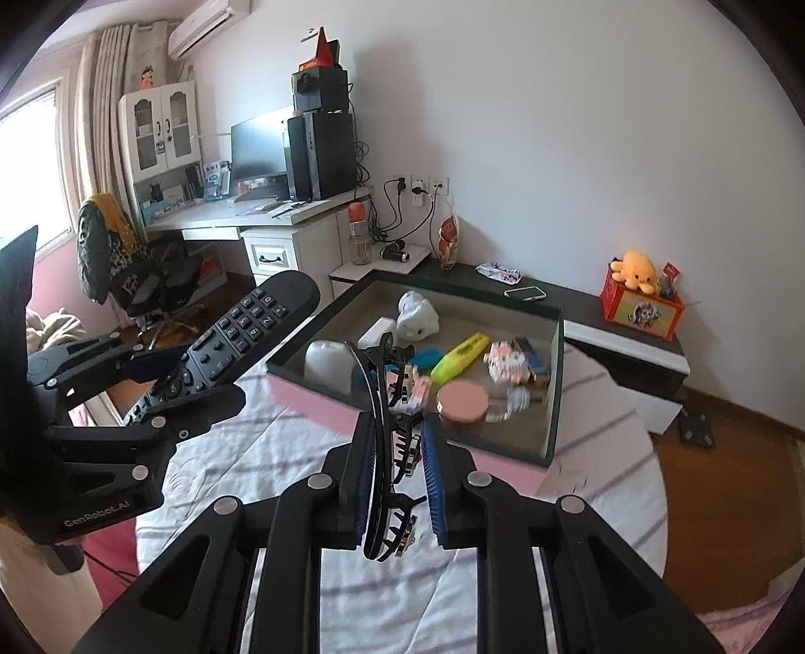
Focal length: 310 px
To centre the black remote at (252, 328) in the photo, should the camera be panned left or right?
left
If you sort the black remote at (252, 328) and the rose-gold round lid at (462, 400) by negative x ascending, which is at index 0, the black remote at (252, 328) or the rose-gold round lid at (462, 400)?
the rose-gold round lid
Which side of the green-rimmed box at (527, 436) do I nudge, left or right, so it ends up closer to the middle of the image?
right
